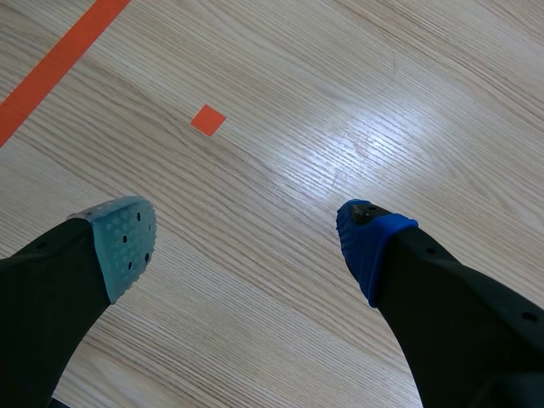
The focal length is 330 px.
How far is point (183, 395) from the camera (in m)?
0.219
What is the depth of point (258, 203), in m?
0.254
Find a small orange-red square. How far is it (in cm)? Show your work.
Location: (208, 119)
Edges: (198, 113), (218, 128)
Span in the image = √((218 − 198)² + (128 − 113)²) = 25 px
Actual span ≈ 1.9 cm
Distance from the camera = focal length × actual span ÷ span in the image = 330 × 1.9 ÷ 25 = 25.1 cm
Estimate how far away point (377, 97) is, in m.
0.286
